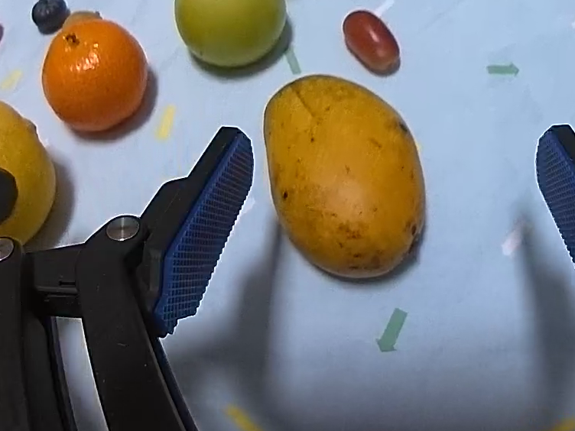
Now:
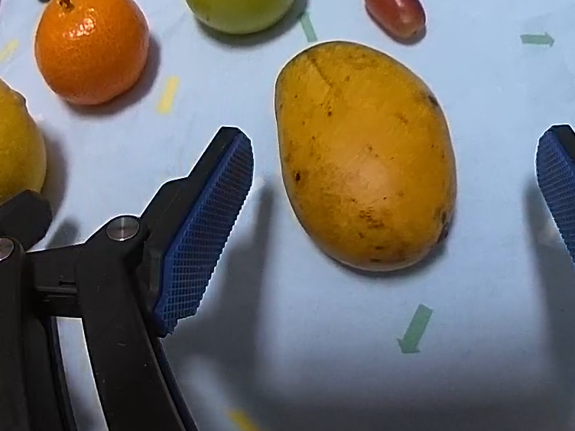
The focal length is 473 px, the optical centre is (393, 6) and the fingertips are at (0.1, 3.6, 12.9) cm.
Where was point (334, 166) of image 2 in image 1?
[316, 185]
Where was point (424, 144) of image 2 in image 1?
[395, 166]
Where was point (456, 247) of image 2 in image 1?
[426, 256]
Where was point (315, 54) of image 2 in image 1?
[299, 86]
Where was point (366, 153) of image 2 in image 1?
[344, 173]
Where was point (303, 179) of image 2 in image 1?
[290, 197]
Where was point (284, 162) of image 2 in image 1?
[272, 181]
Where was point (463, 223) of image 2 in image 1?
[433, 235]
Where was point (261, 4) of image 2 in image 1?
[249, 41]
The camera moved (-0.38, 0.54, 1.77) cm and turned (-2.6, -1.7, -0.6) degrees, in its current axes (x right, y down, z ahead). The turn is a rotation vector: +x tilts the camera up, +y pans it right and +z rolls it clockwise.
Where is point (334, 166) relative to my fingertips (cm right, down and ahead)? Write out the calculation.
Same point in image 1: (316, 185)
Lens distortion: too large to triangulate
Depth: about 11.2 cm
Right of the camera: about -1.5 cm
Down from the camera: about 4.0 cm
Offset = (right, down, depth) - fingertips = (-1.5, 4.0, 11.2) - (0.1, 3.6, 12.9) = (-1.6, 0.4, -1.7) cm
Between the fingers? yes
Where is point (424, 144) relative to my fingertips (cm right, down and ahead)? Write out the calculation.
Same point in image 1: (395, 166)
Lens distortion: small
Without the rotation = (395, 166) rotated by (2.6, 1.7, 0.6) degrees = (407, 143)
Parallax in x = 407 - 424 = -17 px
Pixels from centre = 407 - 393 = 14 px
Depth = (focal length * move right - pixels from centre * move ahead) / parallax = (473 * (-0.38) - 14 * 1.77) / (-17) = (-179.74 - 24.78) / (-17) = -204.52 / (-17) = 12.0 cm
Right of the camera = (x - centre x) * depth / focal length = (424 - 393) * 12.0 / 473 = 0.8 cm
Down from the camera = (y - centre y) * depth / focal length = (144 - 6) * 12.0 / 473 = 3.5 cm
Offset = (right, down, depth) - fingertips = (0.8, 3.5, 12.0) - (0.1, 3.6, 12.9) = (0.7, -0.1, -0.9) cm
Between the fingers? yes
